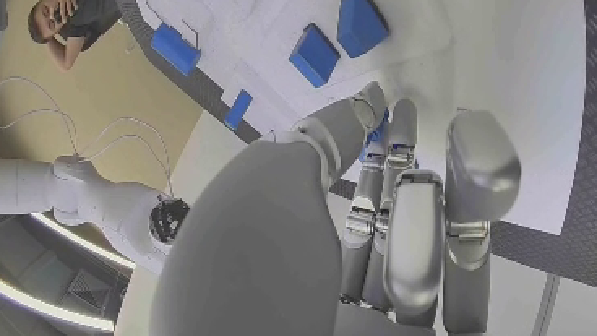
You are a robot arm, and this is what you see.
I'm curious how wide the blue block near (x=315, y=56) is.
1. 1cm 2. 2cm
2
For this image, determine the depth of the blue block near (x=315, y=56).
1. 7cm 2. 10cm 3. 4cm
2
